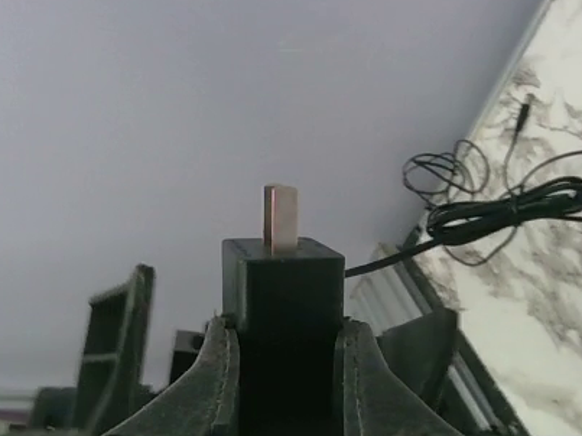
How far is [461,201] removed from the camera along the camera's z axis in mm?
583

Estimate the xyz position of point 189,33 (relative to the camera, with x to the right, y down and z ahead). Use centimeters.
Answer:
(-8.9, -16.4, 52.6)

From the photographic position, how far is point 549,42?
51.5 cm

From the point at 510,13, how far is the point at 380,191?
23.2 centimetres

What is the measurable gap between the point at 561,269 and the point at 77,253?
0.484 metres

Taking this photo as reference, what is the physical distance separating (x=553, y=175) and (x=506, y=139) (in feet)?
0.251

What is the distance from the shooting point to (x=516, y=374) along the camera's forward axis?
47.5 cm

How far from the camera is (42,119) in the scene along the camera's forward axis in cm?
53.6

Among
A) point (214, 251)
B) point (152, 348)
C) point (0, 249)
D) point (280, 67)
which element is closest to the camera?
point (280, 67)

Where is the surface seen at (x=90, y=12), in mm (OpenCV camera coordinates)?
(-168, -172, 499)

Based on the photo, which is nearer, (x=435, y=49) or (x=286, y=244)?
(x=286, y=244)

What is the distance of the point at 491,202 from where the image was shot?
1.646ft

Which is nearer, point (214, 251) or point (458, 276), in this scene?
point (458, 276)

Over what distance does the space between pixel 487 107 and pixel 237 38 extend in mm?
262

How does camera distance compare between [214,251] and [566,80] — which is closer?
[566,80]

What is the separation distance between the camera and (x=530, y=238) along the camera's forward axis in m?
0.491

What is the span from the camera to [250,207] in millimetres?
642

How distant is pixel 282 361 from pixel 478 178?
1.599ft

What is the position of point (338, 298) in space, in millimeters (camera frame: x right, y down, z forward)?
(11, 19, 131)

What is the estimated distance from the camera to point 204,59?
0.542 meters

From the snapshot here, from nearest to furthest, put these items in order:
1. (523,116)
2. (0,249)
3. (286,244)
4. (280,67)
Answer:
1. (286,244)
2. (523,116)
3. (280,67)
4. (0,249)

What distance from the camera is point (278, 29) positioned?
541 mm

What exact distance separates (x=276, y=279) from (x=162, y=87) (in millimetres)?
455
